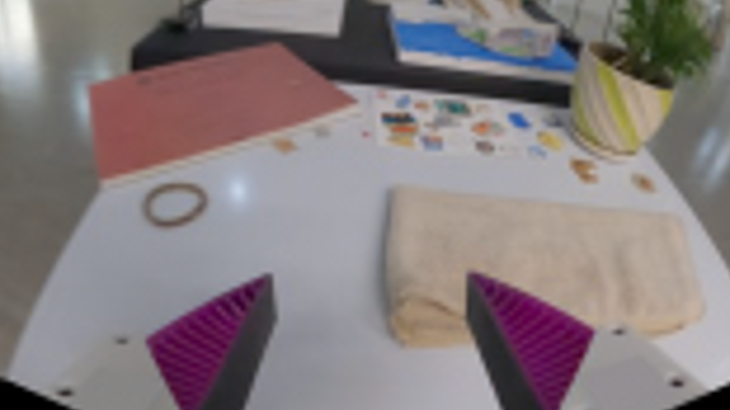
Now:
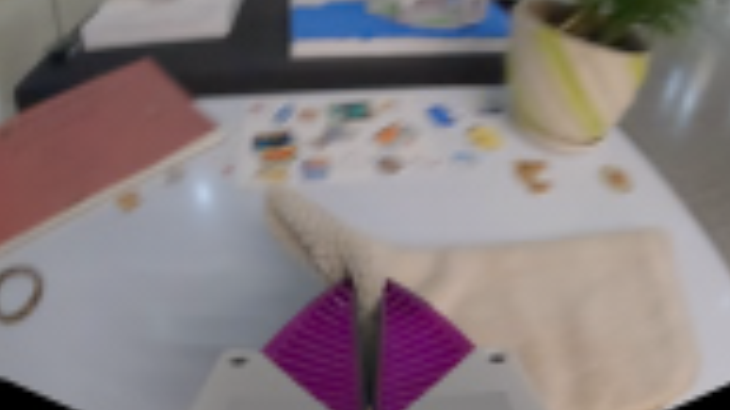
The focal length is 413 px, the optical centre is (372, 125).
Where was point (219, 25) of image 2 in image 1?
[331, 26]
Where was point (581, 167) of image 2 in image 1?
[619, 171]
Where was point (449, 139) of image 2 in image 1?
[526, 137]
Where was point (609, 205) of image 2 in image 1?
[640, 197]
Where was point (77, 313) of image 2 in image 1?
[246, 219]
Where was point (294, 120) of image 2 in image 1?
[412, 107]
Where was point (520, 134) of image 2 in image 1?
[576, 142]
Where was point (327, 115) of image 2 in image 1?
[436, 108]
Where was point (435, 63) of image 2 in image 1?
[513, 83]
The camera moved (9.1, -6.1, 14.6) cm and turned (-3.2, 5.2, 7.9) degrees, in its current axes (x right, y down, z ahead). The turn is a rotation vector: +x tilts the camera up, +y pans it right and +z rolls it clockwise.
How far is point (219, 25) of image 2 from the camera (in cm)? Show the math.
In image 1: (331, 26)
Lens distortion: too large to triangulate
Estimated depth ≈ 75.4 cm
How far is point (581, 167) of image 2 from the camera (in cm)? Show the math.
In image 1: (619, 171)
Lens distortion: too large to triangulate
Estimated depth ≈ 44.7 cm
